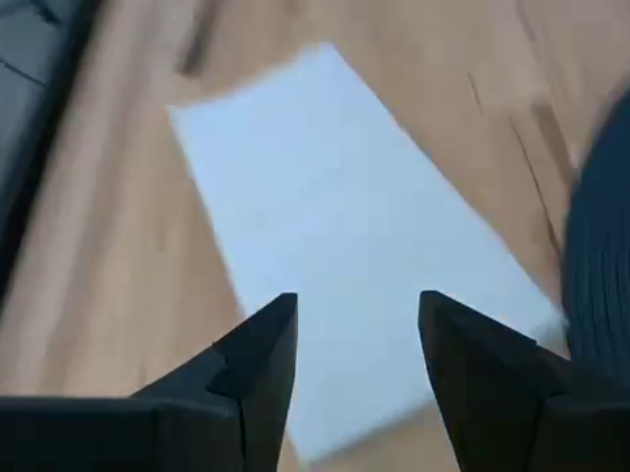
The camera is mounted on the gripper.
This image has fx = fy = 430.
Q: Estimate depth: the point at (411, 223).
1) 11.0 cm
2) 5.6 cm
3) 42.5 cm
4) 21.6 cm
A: 4
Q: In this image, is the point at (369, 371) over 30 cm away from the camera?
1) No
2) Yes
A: 1
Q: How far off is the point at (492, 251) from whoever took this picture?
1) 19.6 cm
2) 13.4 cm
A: 1
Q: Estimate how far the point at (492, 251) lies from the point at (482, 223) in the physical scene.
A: 1.5 cm
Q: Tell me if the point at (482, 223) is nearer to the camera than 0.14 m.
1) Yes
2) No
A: 2
